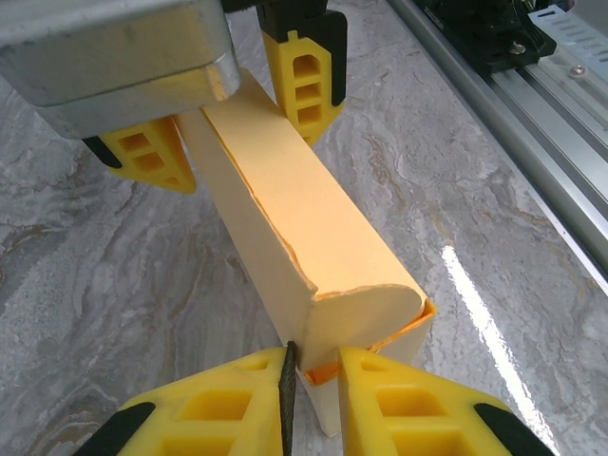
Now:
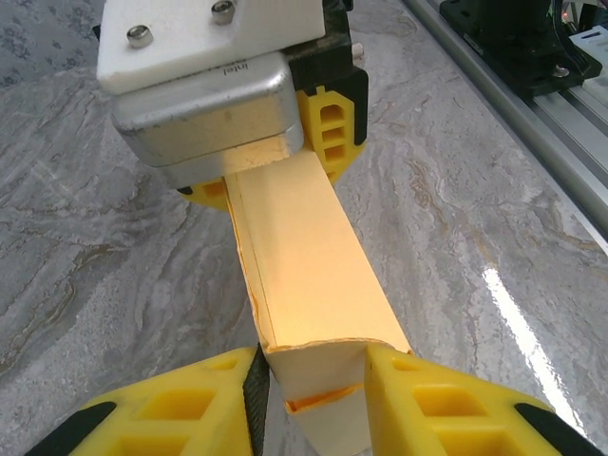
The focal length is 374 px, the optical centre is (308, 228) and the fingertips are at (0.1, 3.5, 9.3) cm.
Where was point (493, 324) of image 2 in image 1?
[448, 300]
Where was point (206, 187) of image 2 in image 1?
[128, 146]
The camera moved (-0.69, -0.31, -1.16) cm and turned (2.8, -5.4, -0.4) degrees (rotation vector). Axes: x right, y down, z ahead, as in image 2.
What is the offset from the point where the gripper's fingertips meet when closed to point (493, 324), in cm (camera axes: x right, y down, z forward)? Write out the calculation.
Same point in image 1: (448, 300)
Lens distortion: small
Without the rotation = (448, 300) rotated by (-2.8, 5.4, 0.4) degrees = (491, 324)
Disparity in x = 491 − 493 = -2 px, too small to triangulate
Estimated depth ≈ 20.9 cm
Right of the camera = (x − centre x) × depth / focal length = (493 − 308) × 20.9 / 374 = 10.3 cm
Down from the camera = (y − centre y) × depth / focal length = (324 − 228) × 20.9 / 374 = 5.4 cm
Offset = (right, down, depth) − fingertips = (10.3, 5.4, 20.9) − (0.1, 3.5, 9.3) = (10.2, 1.9, 11.6) cm
Would the fingertips close on that exact spot? no
